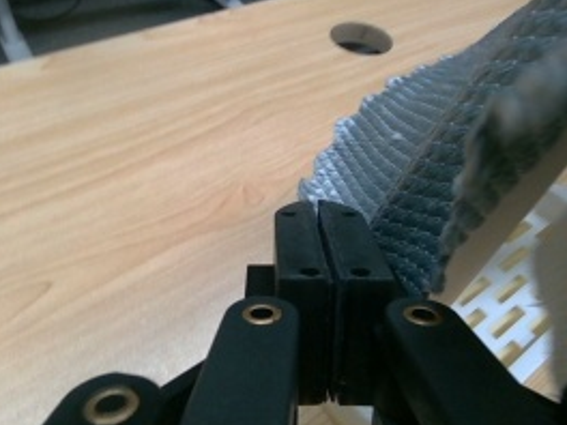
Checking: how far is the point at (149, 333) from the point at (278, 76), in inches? 8.0 in
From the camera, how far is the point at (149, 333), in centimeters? 19.0 cm
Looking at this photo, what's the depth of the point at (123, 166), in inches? 9.8 in
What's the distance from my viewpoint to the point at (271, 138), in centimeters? 27.8 cm
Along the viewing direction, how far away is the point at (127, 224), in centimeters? 22.5 cm
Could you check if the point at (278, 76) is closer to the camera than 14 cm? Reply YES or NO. NO
